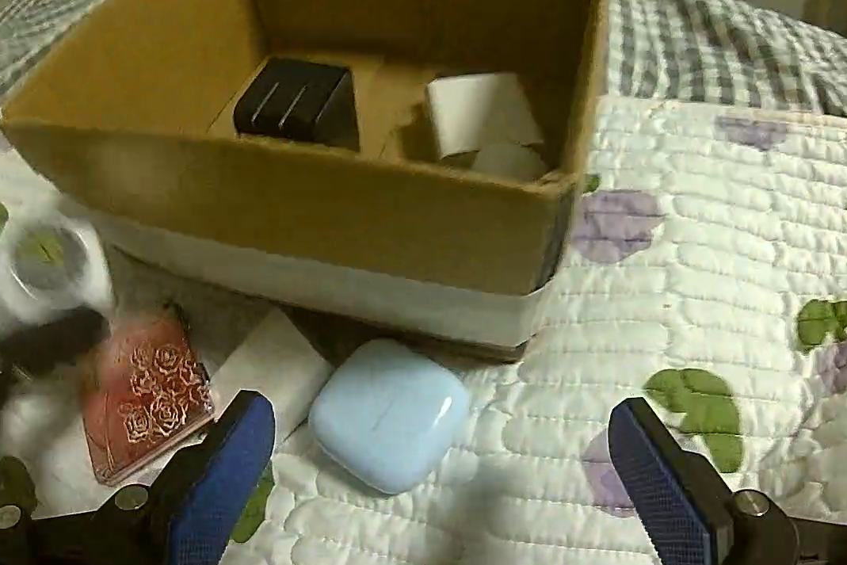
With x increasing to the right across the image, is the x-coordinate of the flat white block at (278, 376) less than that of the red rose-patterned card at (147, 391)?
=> No
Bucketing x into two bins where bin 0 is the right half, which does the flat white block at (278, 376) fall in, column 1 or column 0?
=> Column 1
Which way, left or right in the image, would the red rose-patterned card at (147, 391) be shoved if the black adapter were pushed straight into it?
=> Left
